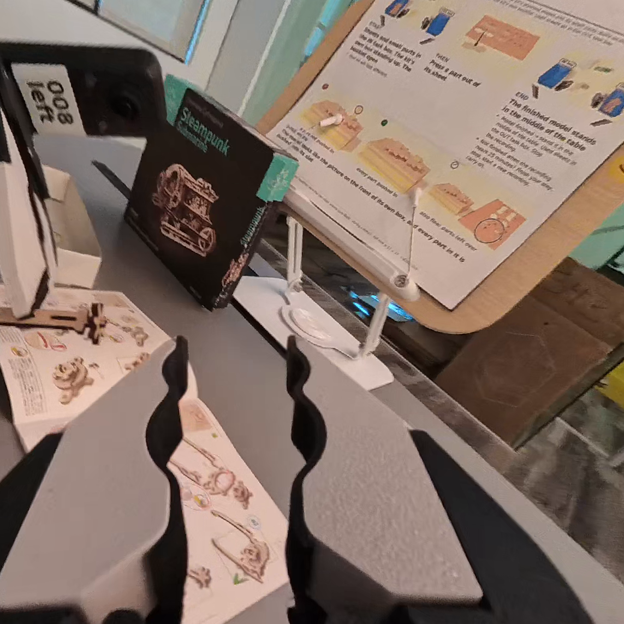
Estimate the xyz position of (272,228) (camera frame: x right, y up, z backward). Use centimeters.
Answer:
(-39.2, 67.6, -397.0)

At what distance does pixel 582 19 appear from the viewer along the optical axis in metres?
0.449

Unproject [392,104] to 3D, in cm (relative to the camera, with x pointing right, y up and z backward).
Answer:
(7.0, 19.5, -48.7)

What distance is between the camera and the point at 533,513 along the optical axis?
0.501 m

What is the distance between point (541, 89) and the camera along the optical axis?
440 millimetres

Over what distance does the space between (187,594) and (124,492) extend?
0.596ft

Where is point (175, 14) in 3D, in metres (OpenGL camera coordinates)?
(-0.948, 1.921, -3.148)

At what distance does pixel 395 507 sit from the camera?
0.075 m

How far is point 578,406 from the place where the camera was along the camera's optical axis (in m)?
4.349

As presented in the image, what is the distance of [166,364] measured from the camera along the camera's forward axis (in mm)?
112

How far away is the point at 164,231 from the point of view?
51.1 cm

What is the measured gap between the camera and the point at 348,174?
18.90 inches

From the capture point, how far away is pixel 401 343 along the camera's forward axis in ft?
10.112
